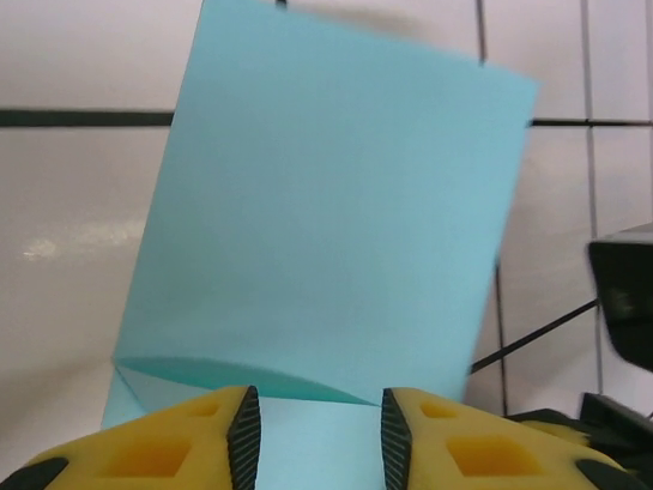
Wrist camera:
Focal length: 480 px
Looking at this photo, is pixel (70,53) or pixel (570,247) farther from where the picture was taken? pixel (570,247)
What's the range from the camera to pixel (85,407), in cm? 10.3
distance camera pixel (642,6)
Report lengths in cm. 30.6
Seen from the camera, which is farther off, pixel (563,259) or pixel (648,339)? pixel (563,259)
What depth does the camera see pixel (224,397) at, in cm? 8.4
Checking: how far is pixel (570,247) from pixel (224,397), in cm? 22.2
